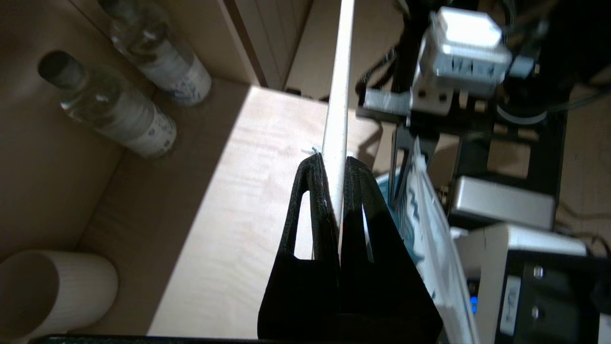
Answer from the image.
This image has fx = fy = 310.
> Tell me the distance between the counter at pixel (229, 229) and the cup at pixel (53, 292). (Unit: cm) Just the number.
19.4
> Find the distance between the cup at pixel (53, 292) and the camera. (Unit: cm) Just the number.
32.3
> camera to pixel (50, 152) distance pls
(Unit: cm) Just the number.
36.1
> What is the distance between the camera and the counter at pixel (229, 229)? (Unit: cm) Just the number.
41.9
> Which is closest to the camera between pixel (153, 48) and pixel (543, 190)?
pixel (153, 48)
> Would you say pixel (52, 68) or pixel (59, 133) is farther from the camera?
pixel (59, 133)
